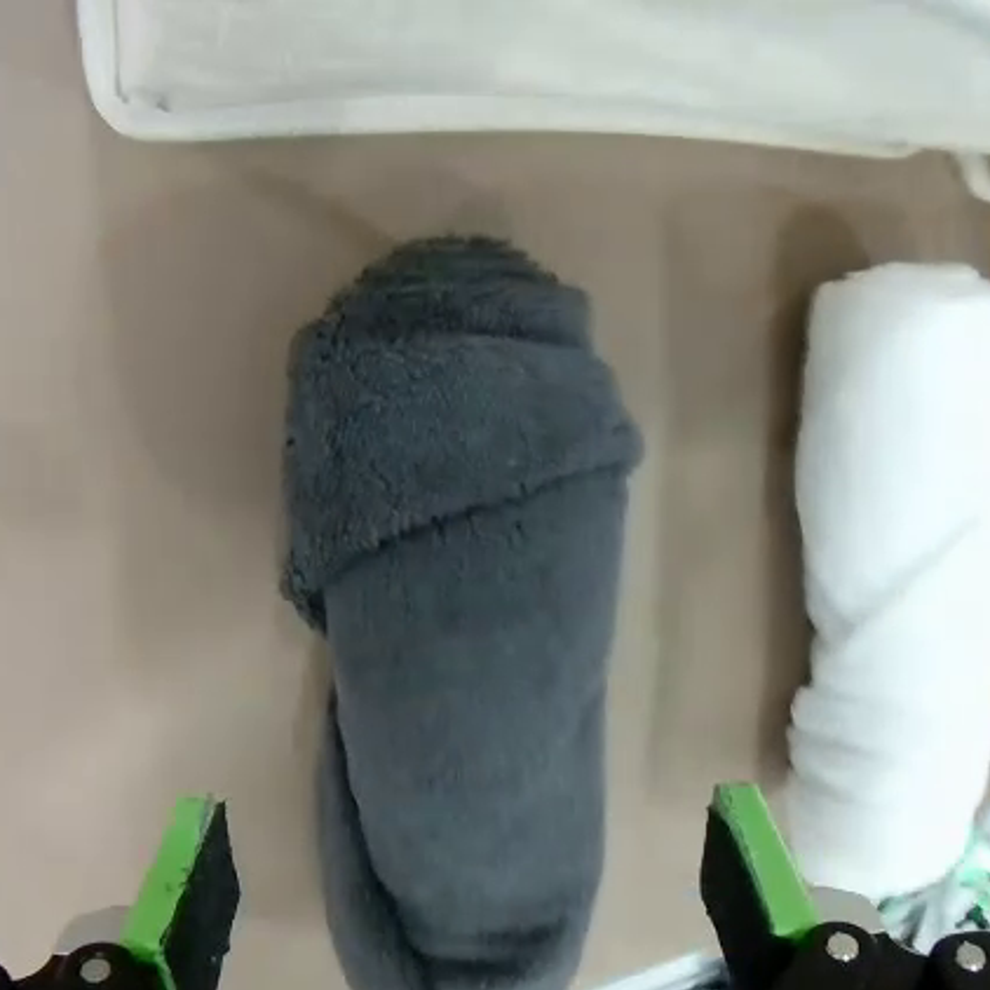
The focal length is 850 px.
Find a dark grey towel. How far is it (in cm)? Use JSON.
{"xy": [458, 632], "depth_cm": 17.5}
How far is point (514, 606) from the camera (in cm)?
17.5
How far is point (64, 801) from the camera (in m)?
0.223
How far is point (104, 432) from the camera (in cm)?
20.0
